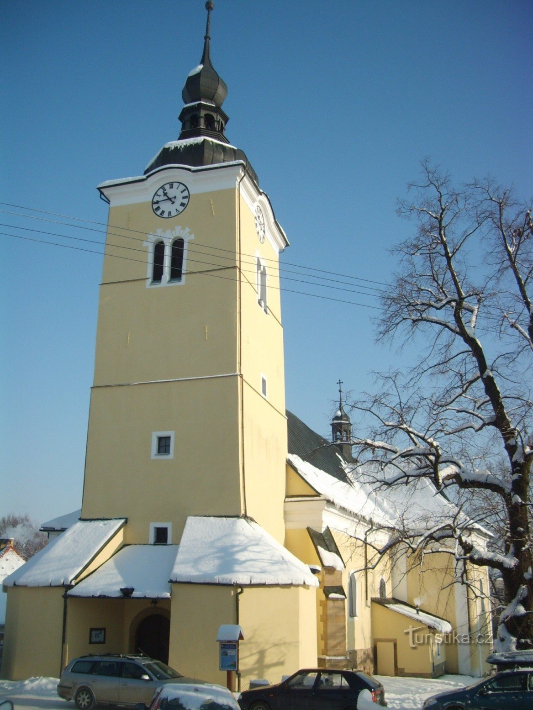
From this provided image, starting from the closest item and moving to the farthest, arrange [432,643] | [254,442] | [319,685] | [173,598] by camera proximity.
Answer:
[319,685] < [173,598] < [254,442] < [432,643]

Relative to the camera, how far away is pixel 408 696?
1848 cm

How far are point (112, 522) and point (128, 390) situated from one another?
3883 mm

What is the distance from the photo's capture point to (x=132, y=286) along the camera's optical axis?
22277 mm

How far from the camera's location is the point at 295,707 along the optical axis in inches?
517

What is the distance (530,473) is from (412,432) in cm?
244

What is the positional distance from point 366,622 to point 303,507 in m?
6.10

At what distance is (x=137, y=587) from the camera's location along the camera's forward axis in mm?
17345

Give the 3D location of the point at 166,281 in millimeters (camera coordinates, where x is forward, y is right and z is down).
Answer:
(22087, -3122, -2295)

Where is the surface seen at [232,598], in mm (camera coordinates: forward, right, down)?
(16621, -805, 5720)

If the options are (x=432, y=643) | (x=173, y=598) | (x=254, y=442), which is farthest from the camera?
(x=432, y=643)

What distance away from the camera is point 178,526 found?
1925cm

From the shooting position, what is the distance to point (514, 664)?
1195 centimetres

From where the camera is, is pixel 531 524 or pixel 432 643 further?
pixel 432 643

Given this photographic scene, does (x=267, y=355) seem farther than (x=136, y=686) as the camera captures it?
Yes

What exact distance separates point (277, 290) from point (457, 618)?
15.6 metres

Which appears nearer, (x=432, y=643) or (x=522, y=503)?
(x=522, y=503)

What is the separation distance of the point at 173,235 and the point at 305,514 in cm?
993

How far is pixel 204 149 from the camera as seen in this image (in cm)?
2359

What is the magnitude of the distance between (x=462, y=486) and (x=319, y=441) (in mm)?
17523

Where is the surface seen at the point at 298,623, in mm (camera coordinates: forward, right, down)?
(17273, 792, 6549)

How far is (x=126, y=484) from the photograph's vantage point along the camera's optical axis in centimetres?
2007

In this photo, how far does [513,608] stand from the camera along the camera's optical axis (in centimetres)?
1337
